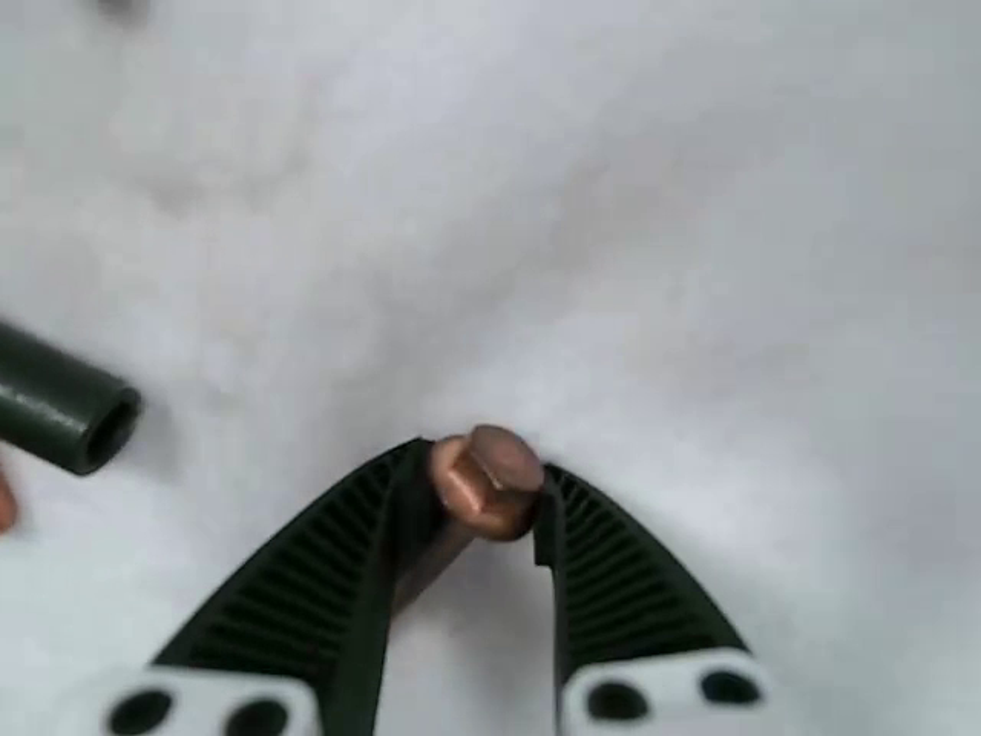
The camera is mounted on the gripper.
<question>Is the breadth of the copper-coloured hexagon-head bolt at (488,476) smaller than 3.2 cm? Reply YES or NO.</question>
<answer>YES</answer>
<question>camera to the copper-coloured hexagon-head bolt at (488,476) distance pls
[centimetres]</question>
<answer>That's 11 cm.</answer>
